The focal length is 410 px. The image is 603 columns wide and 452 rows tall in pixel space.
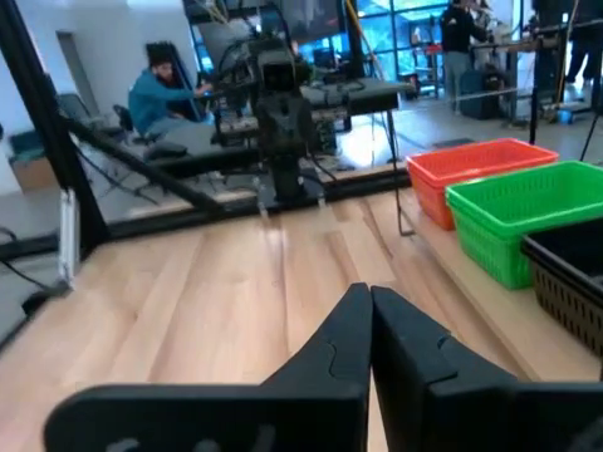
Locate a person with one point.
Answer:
(163, 88)

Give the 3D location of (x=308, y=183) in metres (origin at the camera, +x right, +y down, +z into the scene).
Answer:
(0.016, -0.083, 0.810)

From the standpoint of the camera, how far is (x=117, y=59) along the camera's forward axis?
4207mm

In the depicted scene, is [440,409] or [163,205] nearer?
[440,409]

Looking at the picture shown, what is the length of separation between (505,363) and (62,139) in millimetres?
720

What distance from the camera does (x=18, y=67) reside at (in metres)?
0.644

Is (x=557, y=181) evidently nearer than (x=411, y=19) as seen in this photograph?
Yes

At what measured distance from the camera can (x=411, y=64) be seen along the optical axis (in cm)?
416.7

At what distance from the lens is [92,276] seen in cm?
64.9

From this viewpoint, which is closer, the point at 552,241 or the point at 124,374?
the point at 552,241

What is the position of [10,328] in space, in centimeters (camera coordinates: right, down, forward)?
(-36.9, 13.1, 54.6)

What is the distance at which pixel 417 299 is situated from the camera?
0.437m

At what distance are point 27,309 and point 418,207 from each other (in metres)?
0.561

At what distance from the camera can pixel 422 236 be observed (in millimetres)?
488

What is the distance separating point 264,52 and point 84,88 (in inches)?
176.66

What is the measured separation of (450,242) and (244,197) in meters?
0.484

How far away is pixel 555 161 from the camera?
450 mm

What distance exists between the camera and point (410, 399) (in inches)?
2.66
